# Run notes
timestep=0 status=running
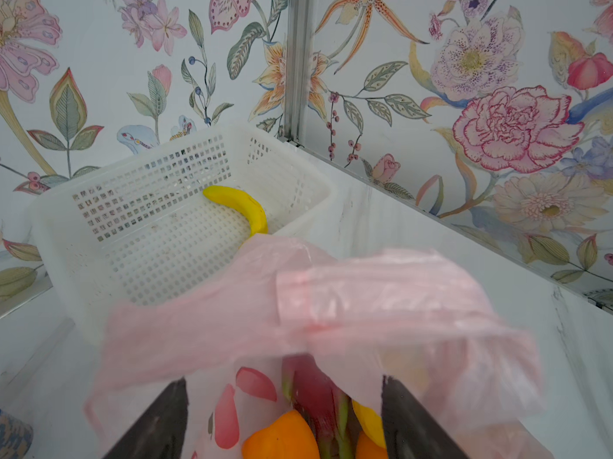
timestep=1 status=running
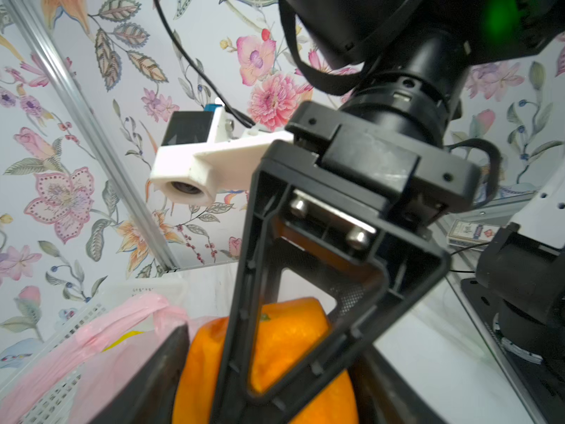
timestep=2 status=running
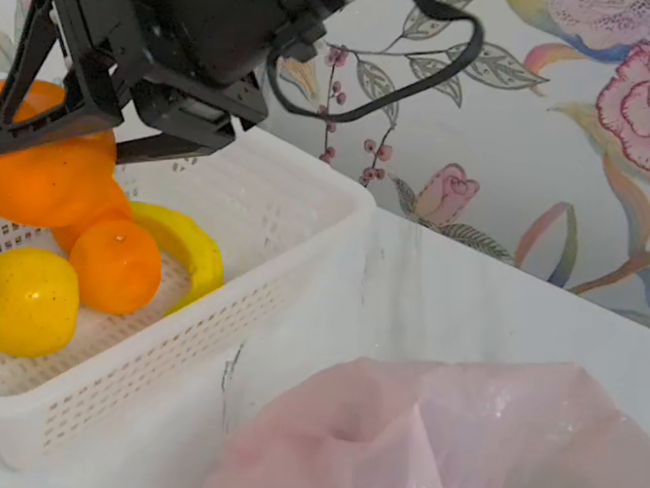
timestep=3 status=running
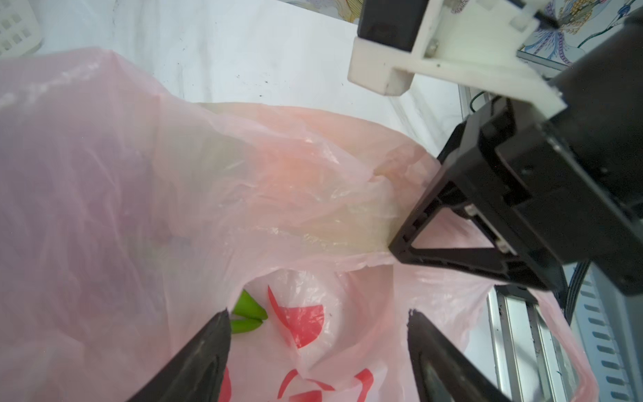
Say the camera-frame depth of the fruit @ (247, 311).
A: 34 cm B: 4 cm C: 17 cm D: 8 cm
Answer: C
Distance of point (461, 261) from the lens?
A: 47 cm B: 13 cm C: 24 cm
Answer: B
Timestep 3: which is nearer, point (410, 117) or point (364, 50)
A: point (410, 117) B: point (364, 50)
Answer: B
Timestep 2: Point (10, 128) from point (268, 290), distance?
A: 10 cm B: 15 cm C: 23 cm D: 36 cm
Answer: C
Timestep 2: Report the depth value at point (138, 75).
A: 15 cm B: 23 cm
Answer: B
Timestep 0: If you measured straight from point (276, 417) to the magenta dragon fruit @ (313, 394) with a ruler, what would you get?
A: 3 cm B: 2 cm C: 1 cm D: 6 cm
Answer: D
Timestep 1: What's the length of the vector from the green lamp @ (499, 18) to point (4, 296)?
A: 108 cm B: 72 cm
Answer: B
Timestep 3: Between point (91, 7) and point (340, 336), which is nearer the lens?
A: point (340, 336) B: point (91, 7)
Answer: A
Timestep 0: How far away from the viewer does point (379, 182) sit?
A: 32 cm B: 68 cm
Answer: B
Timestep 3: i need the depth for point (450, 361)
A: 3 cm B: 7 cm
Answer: B
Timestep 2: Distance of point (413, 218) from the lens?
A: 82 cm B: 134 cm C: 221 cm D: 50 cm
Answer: A
